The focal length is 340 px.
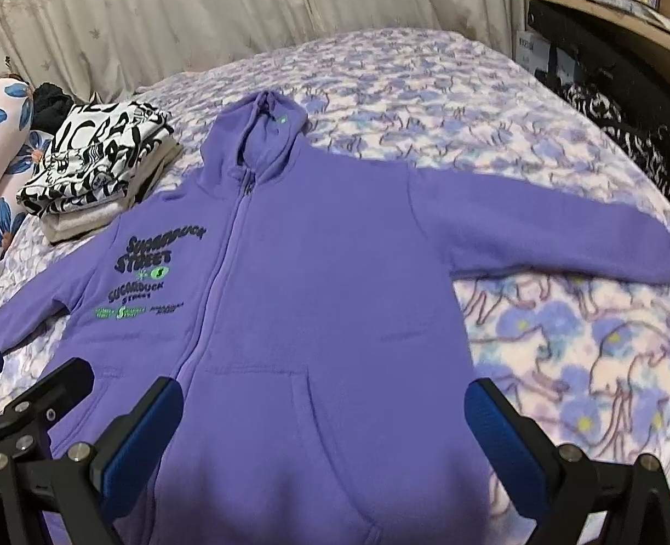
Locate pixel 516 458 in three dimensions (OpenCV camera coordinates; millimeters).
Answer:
(50, 50, 72)

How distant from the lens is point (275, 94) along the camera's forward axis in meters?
0.632

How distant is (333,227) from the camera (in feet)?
1.262

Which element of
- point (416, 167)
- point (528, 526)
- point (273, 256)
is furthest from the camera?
point (416, 167)

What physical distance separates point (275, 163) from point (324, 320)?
28.8 cm

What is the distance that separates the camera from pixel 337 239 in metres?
0.372

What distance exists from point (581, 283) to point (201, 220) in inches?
19.25

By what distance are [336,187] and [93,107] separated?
0.610 m

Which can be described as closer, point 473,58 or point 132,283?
point 132,283

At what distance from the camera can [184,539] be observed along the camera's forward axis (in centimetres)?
17.0

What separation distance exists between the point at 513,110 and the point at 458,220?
38.8 centimetres

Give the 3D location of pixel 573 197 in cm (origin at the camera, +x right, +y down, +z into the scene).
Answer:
(32.0, -10.3, 36.1)

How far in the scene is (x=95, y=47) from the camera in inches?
37.49

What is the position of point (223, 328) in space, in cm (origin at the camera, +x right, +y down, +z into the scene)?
(-11.0, 5.4, 31.5)

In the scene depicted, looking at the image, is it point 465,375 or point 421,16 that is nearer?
point 465,375

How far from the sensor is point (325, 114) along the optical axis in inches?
24.15

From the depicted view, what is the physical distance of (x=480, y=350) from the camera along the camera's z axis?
0.892ft

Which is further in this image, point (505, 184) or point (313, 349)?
point (505, 184)

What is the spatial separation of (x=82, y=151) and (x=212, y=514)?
0.653 m

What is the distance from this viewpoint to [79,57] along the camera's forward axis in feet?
3.067

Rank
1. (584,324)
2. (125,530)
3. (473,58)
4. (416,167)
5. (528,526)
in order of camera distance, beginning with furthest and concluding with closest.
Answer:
(473,58) > (416,167) > (584,324) > (125,530) > (528,526)

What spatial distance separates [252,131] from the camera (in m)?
0.563

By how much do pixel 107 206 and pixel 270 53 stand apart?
0.953 m
